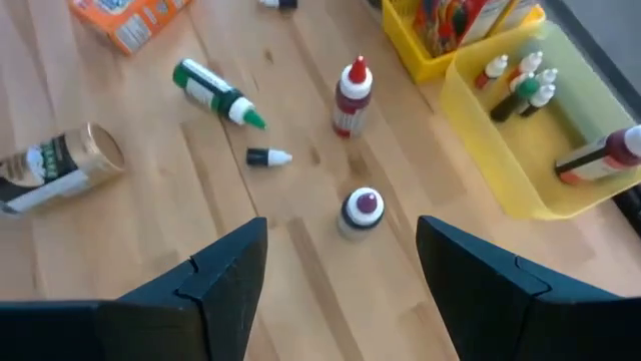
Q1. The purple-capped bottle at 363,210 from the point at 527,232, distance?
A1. around 21.0cm

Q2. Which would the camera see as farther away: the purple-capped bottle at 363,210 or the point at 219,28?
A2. the point at 219,28

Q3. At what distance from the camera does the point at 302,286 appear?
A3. around 32.2cm

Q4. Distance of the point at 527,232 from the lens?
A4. around 33.7cm

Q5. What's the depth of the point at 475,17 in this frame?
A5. around 30.6cm

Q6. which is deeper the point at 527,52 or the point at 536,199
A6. the point at 527,52

